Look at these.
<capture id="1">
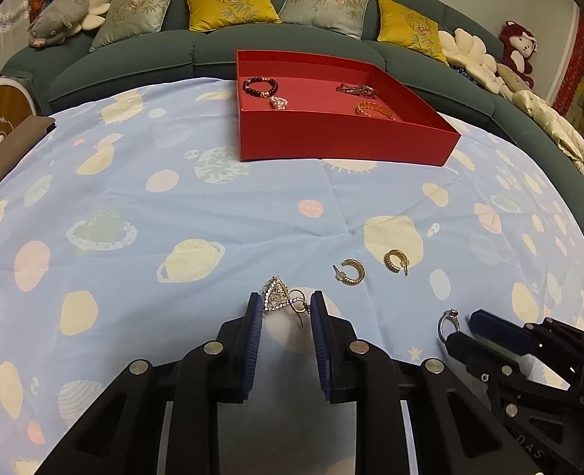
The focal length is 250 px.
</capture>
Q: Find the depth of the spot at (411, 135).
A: about 21.2 centimeters
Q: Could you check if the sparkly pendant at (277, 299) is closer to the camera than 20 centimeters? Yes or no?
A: yes
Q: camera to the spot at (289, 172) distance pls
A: about 20.8 centimeters
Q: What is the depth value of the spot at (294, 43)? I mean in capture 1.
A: about 68.5 centimeters
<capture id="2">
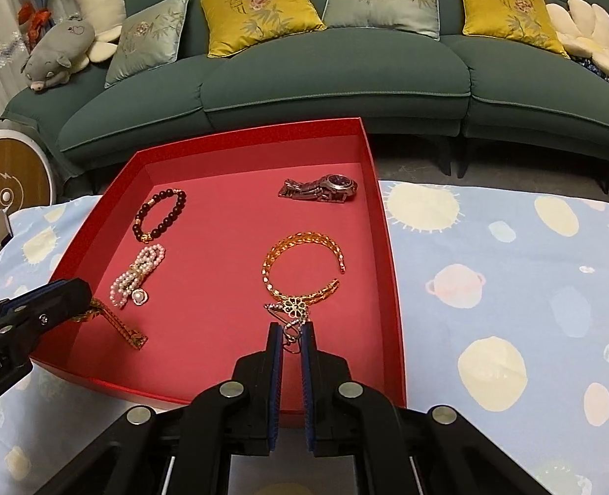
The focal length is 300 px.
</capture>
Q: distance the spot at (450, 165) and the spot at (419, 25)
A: about 49.5 centimeters
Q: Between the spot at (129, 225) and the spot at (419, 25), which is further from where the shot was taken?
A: the spot at (419, 25)
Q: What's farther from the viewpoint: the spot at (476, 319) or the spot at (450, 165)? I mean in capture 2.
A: the spot at (450, 165)
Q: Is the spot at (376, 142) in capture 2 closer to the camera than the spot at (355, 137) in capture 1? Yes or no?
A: no
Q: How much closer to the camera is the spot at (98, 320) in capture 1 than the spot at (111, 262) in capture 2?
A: 13.0 centimeters
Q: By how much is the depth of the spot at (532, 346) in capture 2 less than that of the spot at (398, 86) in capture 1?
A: 16.1 centimeters
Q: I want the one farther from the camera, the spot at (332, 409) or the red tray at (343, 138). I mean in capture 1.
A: the red tray at (343, 138)
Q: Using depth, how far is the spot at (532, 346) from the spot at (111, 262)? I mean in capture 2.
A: about 34.3 centimeters
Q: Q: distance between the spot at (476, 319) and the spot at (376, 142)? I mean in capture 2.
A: about 98.3 centimeters
